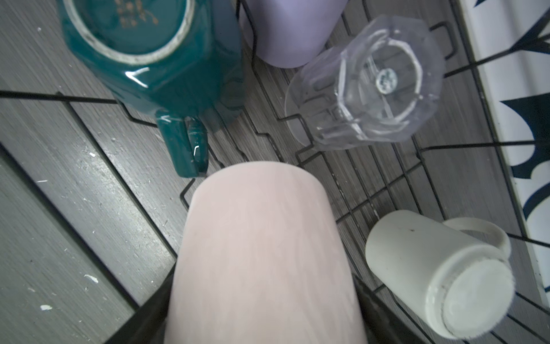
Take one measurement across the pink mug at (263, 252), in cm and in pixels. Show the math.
True size ≈ 6.3 cm
Opposite edges: (179, 252), (345, 252)
Size in pixels = 345 − 179 = 166 px
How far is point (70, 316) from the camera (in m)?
0.226
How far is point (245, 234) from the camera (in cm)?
6.5
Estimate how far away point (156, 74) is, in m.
0.078
